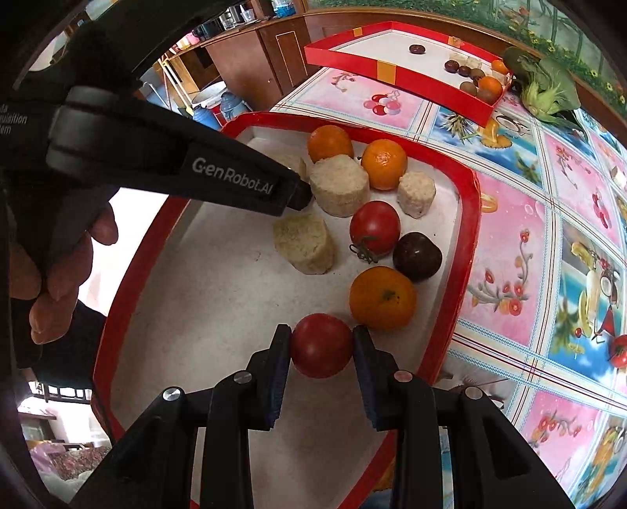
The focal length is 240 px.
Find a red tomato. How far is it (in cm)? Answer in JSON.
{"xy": [321, 343], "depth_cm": 10.7}
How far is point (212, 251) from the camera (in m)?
0.166
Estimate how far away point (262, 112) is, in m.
0.168
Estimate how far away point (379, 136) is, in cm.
14.9
